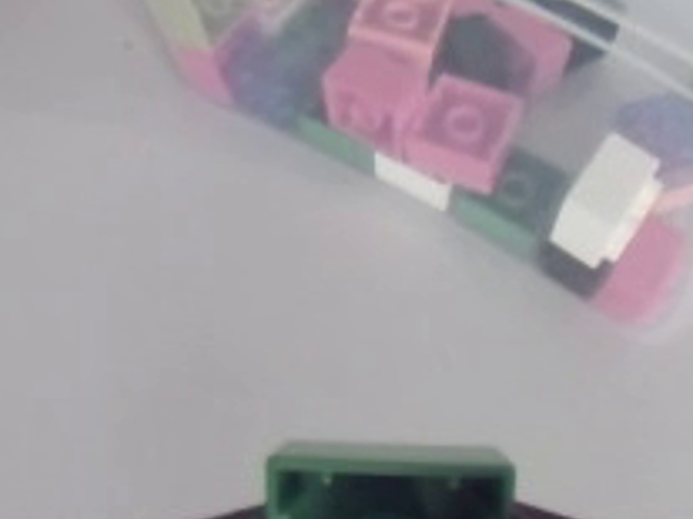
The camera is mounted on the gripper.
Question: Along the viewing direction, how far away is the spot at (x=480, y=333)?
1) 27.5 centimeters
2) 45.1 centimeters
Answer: 1) 27.5 centimeters

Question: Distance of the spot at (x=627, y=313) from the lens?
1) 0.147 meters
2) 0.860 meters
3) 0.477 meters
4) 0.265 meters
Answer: 4) 0.265 meters

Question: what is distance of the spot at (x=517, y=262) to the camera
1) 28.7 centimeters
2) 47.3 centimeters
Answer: 1) 28.7 centimeters

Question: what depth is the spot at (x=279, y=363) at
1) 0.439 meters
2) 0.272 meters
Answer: 2) 0.272 meters

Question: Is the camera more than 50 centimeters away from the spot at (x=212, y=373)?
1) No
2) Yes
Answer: 1) No

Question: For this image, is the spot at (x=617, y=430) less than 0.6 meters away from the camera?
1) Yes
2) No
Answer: 1) Yes

